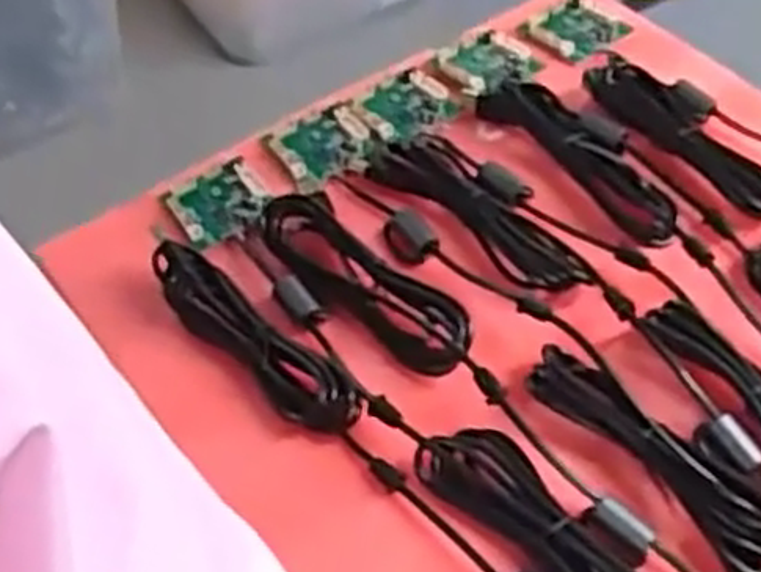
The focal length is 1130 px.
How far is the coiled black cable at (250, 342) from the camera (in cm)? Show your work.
Edges: (152, 255), (351, 427)
Actual size: about 13.9 cm
Apparent size = sqrt((351 - 152)^2 + (427 - 255)^2) = 263 px
Distance from the camera = focal length * actual size / apparent size = 1130 * 13.9 / 263 = 59.7 cm
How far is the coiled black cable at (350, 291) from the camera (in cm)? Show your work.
Edges: (264, 205), (459, 357)
Actual size: about 13.6 cm
Apparent size = sqrt((459 - 264)^2 + (357 - 205)^2) = 247 px
Distance from the camera = focal length * actual size / apparent size = 1130 * 13.6 / 247 = 62.2 cm
